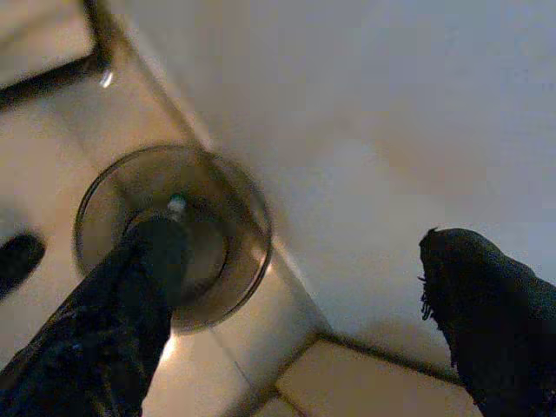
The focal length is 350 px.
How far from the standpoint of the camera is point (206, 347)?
0.682 meters

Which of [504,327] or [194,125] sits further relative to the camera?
[194,125]

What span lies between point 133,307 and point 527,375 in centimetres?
7.2

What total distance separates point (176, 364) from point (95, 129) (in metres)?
0.465

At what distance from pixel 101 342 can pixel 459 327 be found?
0.240ft

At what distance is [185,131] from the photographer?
697 mm

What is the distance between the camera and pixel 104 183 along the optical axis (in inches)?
19.72

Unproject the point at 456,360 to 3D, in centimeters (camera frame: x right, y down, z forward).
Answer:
(4.0, 3.5, 7.9)

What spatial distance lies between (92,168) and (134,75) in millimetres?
200

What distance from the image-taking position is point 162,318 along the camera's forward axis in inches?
2.78

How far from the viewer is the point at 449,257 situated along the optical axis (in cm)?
8.7

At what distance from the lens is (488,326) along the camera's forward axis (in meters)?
0.071

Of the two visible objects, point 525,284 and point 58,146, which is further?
point 58,146

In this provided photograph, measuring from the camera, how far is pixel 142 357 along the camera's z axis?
65 millimetres

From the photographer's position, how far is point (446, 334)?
0.273 feet

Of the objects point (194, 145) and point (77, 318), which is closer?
point (77, 318)

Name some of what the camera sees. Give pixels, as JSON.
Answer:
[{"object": "bin", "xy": [244, 234]}]

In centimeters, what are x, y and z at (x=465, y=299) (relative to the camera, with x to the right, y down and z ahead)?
(4.2, 2.1, 7.8)
